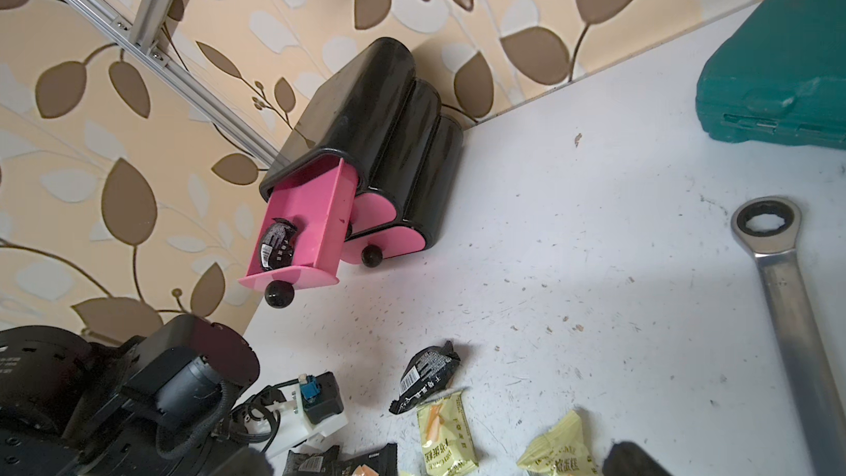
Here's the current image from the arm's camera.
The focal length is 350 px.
Operator: If you counted objects on each side of the photo's vertical midline, which side's count, left or right, would include the teal tool case located at (813,73)?
a. right
b. left
Robot: a
Operator: If the teal tool case located at (813,73) were shoved to the right across the picture, would it head toward the edge or the middle?
a. the edge
b. the middle
Robot: a
